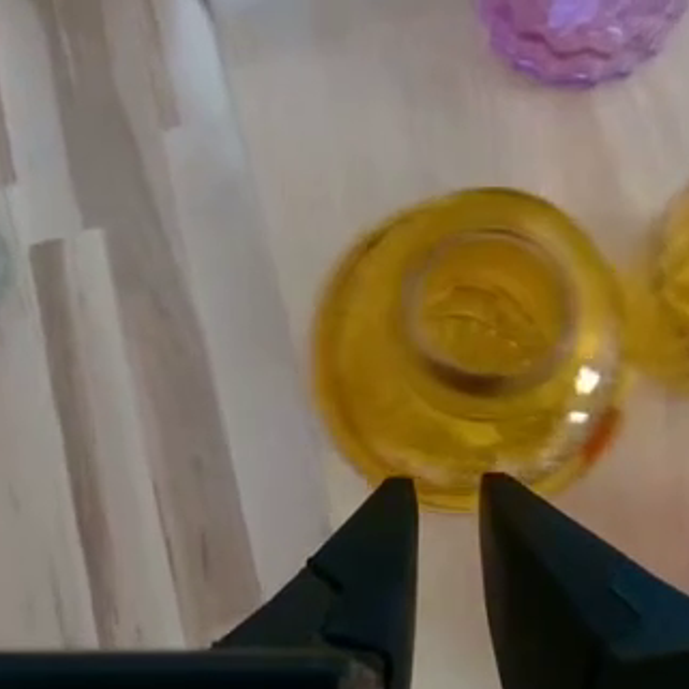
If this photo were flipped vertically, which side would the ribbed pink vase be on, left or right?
right
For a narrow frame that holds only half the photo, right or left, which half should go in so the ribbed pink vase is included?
right
